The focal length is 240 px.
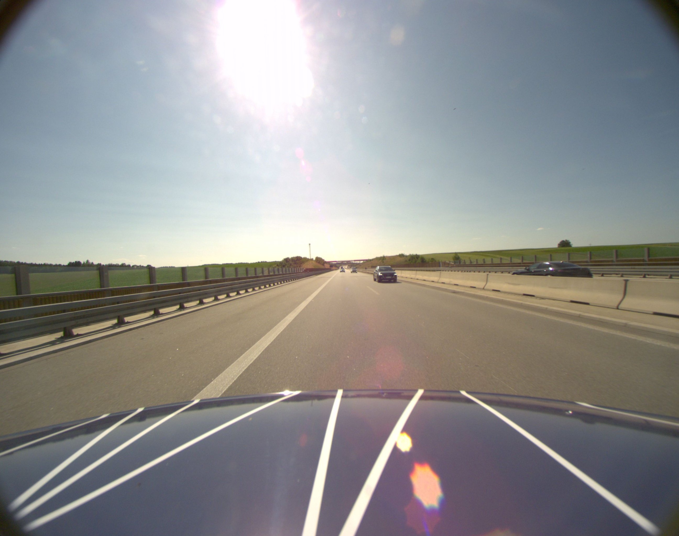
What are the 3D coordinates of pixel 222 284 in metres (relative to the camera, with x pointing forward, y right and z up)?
(15.25, -7.58, -0.88)

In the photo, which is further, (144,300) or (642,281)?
(642,281)

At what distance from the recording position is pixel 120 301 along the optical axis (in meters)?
7.05

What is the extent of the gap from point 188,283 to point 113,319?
5.80 metres

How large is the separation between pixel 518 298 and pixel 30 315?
14827 mm

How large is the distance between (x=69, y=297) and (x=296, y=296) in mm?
9187

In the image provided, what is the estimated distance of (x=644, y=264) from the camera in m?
17.5

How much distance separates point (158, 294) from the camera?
10033 millimetres

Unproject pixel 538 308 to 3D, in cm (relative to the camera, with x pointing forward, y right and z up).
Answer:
(833, 690, -131)

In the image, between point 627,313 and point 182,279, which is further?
point 182,279

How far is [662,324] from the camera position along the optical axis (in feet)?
18.0

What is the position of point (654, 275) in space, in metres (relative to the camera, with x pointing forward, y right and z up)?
(9.86, 12.96, -0.21)

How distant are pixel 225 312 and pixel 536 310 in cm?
1144

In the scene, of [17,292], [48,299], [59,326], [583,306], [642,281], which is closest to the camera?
[59,326]

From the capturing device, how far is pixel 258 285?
17.9 m

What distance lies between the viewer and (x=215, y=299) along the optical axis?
12.3 meters

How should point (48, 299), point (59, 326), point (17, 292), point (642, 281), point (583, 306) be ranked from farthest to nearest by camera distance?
point (642, 281)
point (583, 306)
point (48, 299)
point (17, 292)
point (59, 326)

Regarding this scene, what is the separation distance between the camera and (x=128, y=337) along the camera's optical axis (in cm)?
633

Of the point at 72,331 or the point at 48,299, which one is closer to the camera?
the point at 72,331

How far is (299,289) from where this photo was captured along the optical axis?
19.5 metres

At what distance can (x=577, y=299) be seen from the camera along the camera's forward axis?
7619 mm

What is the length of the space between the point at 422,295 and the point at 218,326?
10710mm

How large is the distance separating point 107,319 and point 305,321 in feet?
17.2
